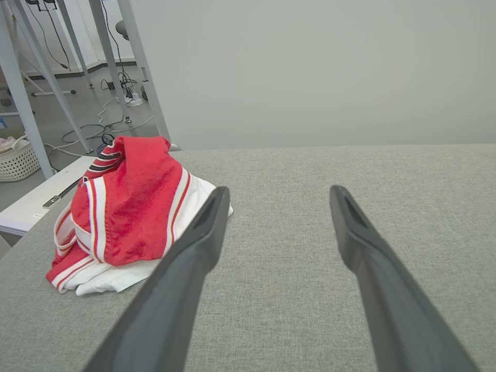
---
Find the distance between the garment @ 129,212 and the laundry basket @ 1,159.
117.4 centimeters
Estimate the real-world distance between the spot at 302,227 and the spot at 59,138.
163.3 centimeters
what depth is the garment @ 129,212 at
25.2 centimeters
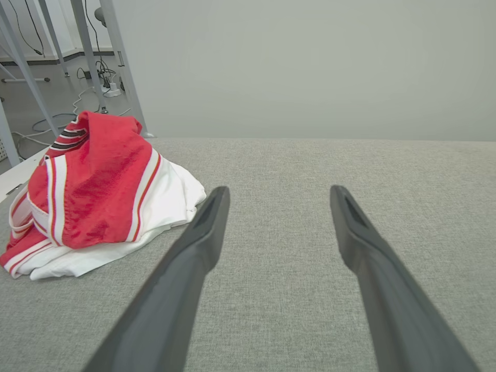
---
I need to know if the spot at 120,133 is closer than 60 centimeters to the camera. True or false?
True
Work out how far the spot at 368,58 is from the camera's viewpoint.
54.4 centimeters
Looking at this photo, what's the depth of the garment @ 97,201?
23.8 centimeters
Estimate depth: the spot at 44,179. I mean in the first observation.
111.3 centimeters
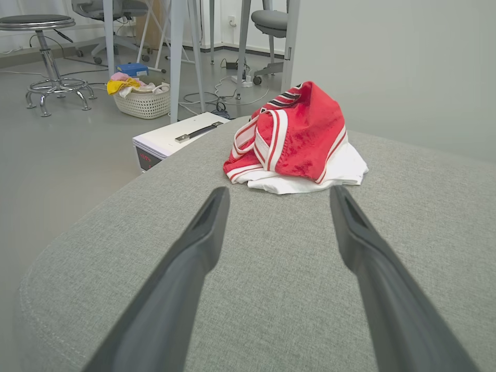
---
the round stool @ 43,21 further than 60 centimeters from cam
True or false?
True
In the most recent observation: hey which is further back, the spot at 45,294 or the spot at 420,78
The spot at 420,78
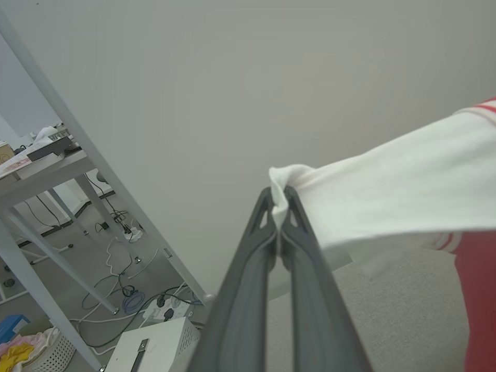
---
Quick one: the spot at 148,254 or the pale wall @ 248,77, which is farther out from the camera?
The spot at 148,254
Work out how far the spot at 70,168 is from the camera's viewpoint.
70.2 centimeters
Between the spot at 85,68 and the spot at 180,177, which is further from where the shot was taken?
The spot at 180,177
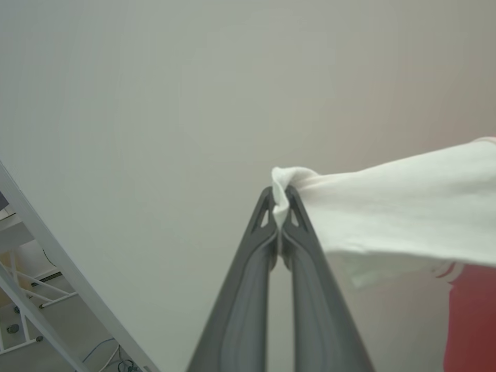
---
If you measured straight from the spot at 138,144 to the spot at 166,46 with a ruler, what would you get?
11.6 centimeters
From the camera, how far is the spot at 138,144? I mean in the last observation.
31.0 centimeters
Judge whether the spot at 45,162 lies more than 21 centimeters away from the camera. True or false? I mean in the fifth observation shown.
True
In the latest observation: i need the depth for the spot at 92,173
28.5 centimeters
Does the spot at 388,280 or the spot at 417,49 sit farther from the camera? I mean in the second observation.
The spot at 417,49
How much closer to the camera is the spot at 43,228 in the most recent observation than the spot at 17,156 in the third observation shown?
81.6 centimeters
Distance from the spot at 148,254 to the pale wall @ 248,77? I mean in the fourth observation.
140.7 centimeters
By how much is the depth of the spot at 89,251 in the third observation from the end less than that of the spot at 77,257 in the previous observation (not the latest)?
173.6 centimeters
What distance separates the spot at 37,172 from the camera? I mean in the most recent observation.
26.7 centimeters
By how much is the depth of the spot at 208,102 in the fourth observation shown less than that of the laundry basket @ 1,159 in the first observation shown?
51.3 centimeters
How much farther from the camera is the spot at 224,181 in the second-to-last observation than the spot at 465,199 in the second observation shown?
33.0 centimeters
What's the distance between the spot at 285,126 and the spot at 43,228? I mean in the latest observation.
28.5 centimeters
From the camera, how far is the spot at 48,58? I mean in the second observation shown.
238.1 centimeters
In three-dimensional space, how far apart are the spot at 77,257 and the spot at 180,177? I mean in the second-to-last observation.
188.5 centimeters
